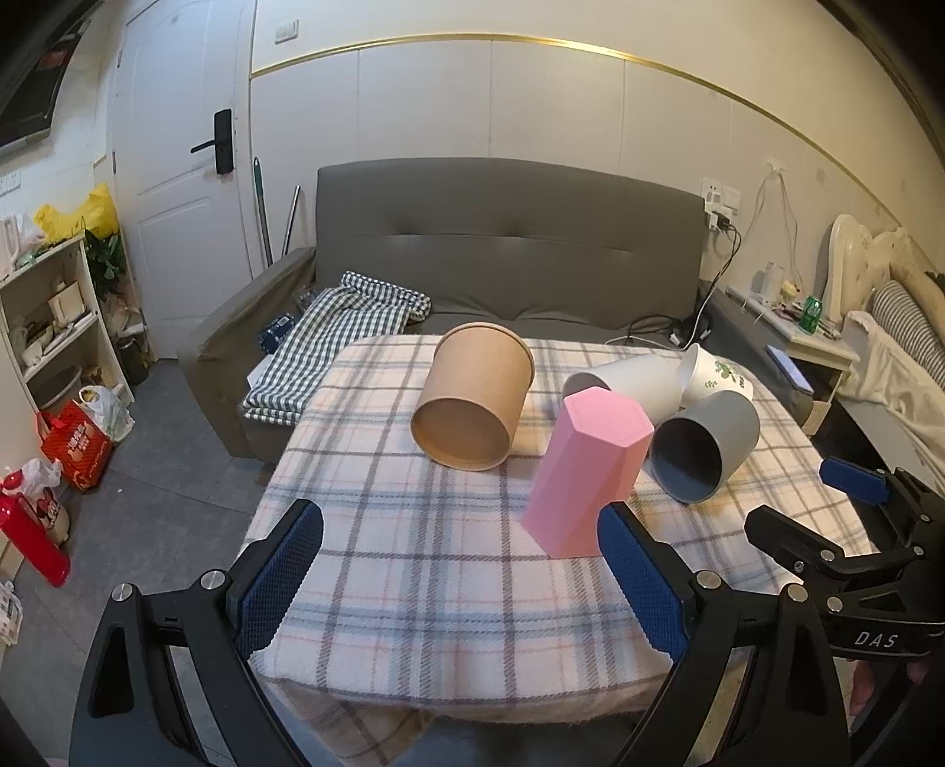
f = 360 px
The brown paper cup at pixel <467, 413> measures 7 centimetres across.
